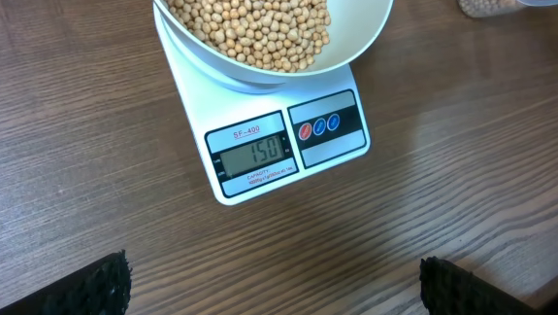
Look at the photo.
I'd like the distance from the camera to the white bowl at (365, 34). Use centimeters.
Maybe 20.9 centimeters.
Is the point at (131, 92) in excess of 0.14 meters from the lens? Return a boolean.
True
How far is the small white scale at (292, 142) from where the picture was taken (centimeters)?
It's about 26.9 centimeters away.
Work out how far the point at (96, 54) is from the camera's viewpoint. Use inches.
9.8 inches from the camera.
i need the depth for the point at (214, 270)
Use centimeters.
About 25.8 centimeters.
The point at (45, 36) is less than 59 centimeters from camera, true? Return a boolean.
True
